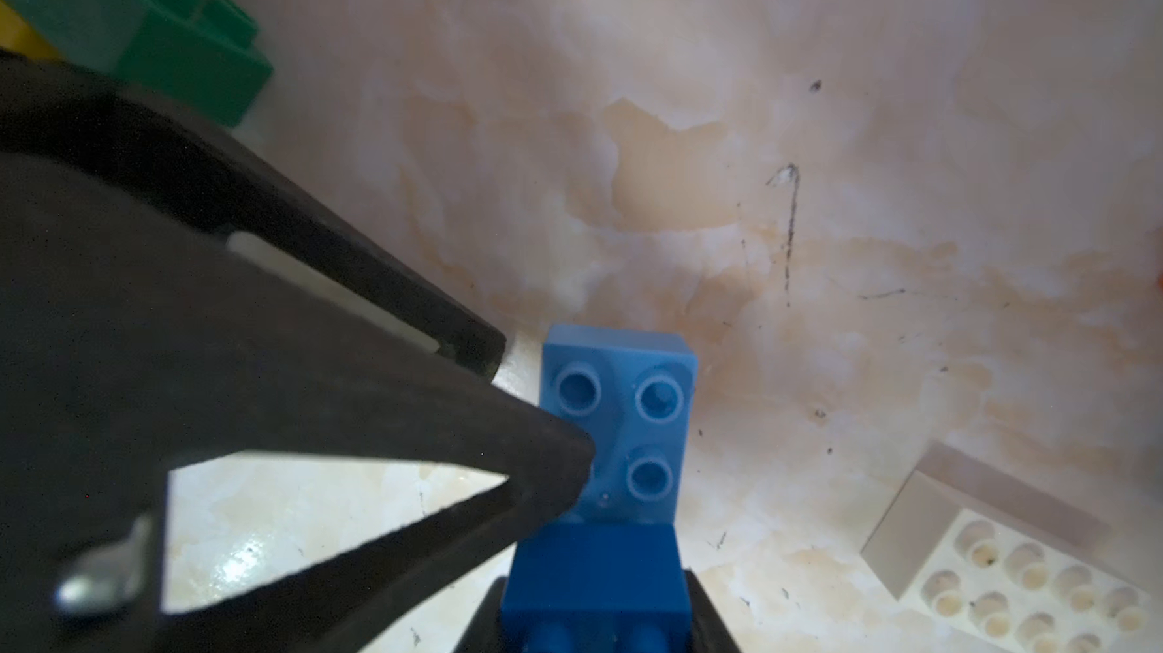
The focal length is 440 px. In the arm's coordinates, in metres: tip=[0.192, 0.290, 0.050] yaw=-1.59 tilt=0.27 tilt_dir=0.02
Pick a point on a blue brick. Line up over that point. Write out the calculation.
Blue brick: pixel (618, 377)
Spot straight below the gripper: (601, 604)
Offset right in the picture ≈ 0.003 m
Offset up in the picture ≈ 0.047 m
Picture right, in the arm's axes = (cos(yaw), sin(yaw)) = (cos(-1.59), sin(-1.59)) = (-0.019, -1.000)
Picture up, in the arm's axes = (-sin(yaw), cos(yaw)) = (1.000, -0.019)
Move = offset right × picture right + offset up × picture up = 0.003 × (-0.019, -1.000) + 0.047 × (1.000, -0.019) = (0.047, -0.004) m
New position = tip + move = (0.192, 0.290) + (0.047, -0.004) = (0.239, 0.286) m
Length of the move = √(0.047² + (-0.004)²) = 0.047 m
Lined up to begin with (within 0.02 m)? 0.047 ≥ 0.02, so no
